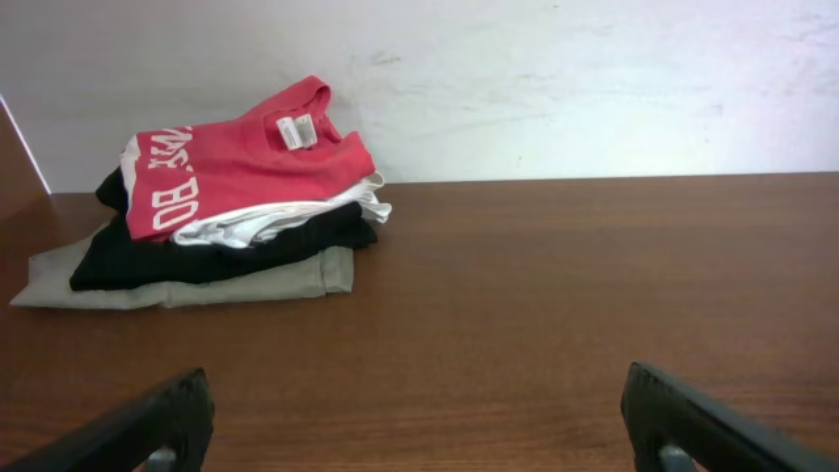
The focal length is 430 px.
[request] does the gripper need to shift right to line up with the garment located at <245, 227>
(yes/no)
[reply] No
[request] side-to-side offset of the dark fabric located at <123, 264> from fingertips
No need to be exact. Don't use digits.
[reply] Ten inches to the left
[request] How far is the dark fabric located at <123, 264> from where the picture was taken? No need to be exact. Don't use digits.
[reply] Fifteen inches
